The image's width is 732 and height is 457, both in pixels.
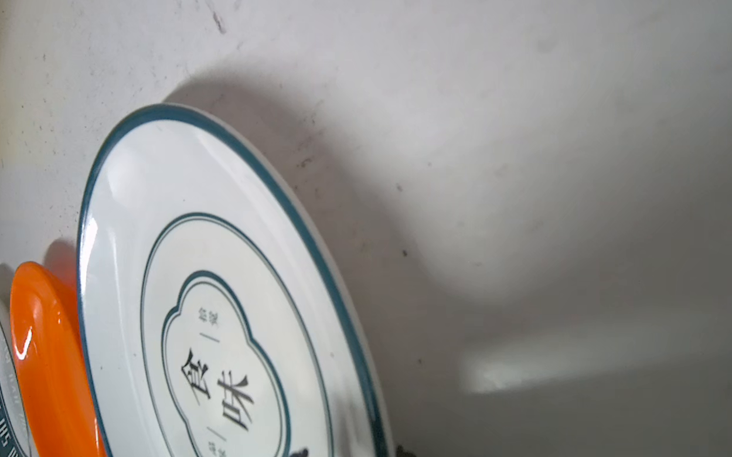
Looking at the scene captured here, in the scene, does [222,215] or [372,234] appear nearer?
[372,234]

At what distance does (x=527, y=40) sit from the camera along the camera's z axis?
7.2cm

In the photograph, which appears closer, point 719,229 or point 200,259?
point 719,229

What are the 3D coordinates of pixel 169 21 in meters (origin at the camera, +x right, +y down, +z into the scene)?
(-0.070, -0.068, 0.140)

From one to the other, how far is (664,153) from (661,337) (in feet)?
0.09

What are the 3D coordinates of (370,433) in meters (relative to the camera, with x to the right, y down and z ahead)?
(0.001, 0.044, 0.088)

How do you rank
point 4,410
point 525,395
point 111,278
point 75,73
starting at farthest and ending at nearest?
point 4,410, point 75,73, point 111,278, point 525,395

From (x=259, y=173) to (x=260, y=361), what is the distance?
0.193ft

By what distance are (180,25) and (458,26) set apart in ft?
0.34

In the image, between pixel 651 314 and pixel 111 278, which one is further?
pixel 111 278

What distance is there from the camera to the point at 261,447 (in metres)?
0.13

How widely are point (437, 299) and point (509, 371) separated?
0.02m

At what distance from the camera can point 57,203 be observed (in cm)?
23.6

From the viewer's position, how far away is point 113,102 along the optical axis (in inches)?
6.89

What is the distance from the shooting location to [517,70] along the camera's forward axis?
0.07m

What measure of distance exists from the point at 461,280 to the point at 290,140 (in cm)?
5.9

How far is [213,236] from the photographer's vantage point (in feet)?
0.41

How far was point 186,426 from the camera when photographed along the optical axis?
15.7 cm

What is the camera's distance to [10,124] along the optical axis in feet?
0.90

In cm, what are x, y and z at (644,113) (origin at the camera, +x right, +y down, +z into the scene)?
(4.3, -1.7, 6.4)

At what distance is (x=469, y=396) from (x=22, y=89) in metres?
0.32

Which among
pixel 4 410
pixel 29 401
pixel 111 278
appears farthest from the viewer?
pixel 4 410

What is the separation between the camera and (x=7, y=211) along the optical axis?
12.33 inches
